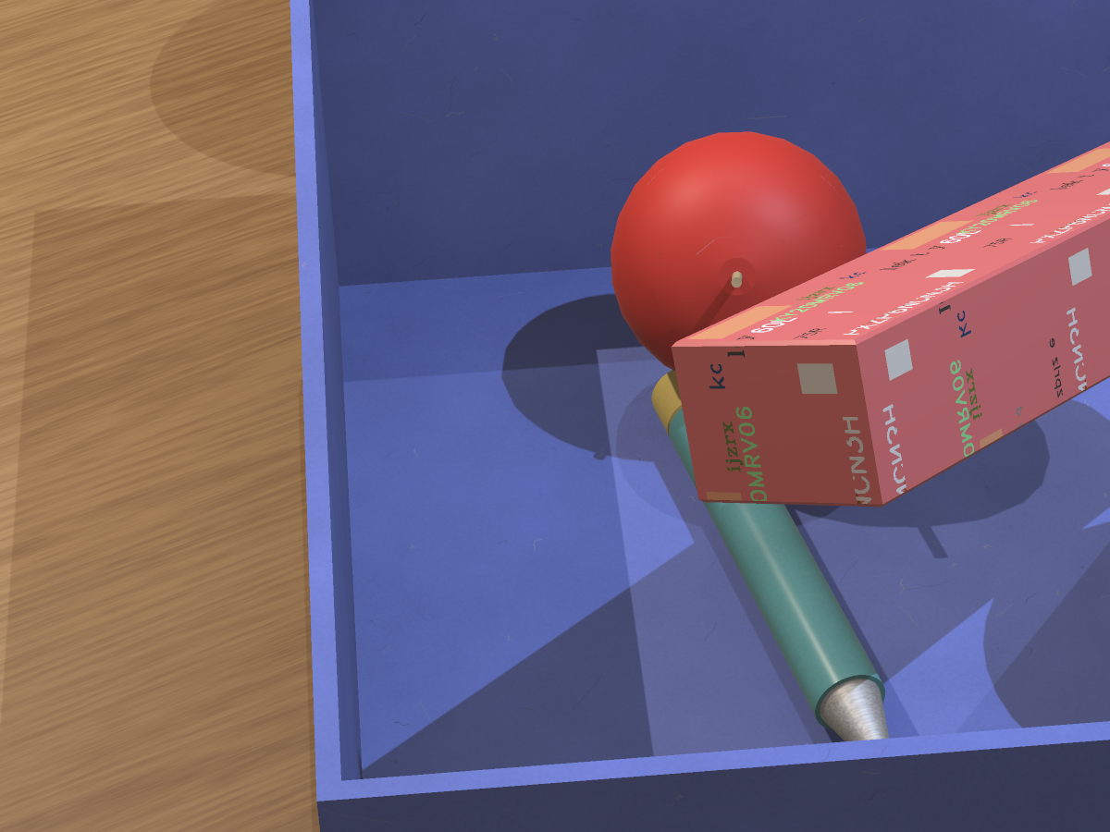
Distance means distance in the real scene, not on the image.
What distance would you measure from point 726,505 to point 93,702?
16.0cm

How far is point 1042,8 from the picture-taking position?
84.5 cm

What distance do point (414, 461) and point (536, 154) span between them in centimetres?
9.2

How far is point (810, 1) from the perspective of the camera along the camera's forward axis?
0.837m

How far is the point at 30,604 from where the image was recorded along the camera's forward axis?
0.803 m

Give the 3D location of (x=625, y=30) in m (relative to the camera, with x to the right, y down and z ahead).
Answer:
(0.018, -0.099, 0.839)

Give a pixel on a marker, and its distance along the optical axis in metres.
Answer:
(791, 599), 0.766 metres

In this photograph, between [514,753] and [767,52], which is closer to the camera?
[514,753]

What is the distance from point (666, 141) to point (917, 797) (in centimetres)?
30.3

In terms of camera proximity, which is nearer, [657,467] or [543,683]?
[543,683]

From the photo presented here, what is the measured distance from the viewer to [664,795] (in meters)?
0.593

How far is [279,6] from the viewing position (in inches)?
39.34

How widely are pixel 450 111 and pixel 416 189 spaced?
2.7cm

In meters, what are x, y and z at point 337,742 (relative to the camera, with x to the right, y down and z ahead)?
(-0.040, 0.060, 0.597)

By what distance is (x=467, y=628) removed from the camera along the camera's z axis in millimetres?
785

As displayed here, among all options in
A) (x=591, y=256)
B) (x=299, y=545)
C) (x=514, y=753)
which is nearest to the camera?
(x=514, y=753)

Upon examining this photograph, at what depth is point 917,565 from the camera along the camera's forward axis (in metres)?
0.797

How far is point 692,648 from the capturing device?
77.8 centimetres
